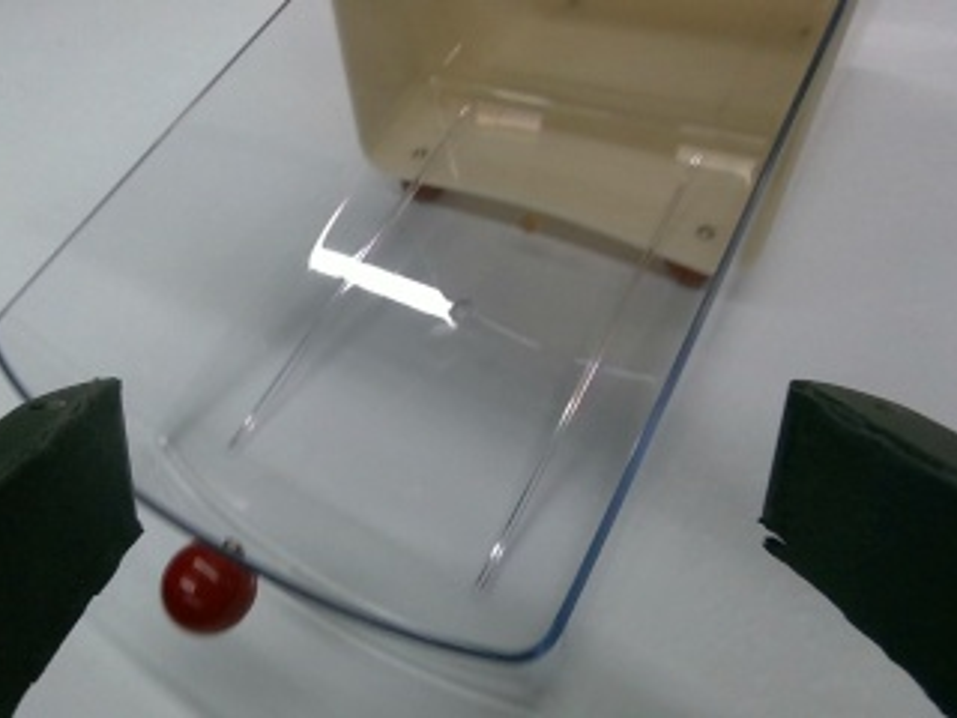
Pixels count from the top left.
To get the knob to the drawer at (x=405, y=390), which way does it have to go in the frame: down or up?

Up.

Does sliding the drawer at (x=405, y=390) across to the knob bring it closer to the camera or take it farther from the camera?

Closer.

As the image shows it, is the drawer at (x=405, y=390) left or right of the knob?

Right.

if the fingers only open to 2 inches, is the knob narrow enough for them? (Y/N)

Y.

